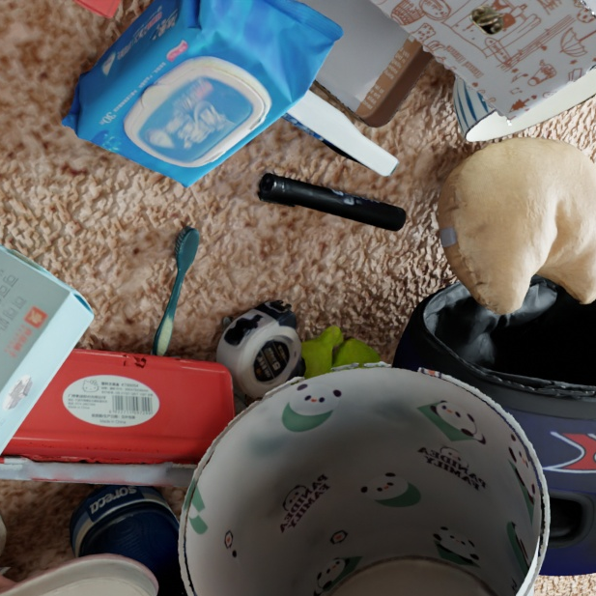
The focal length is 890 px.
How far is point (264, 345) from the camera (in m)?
0.670
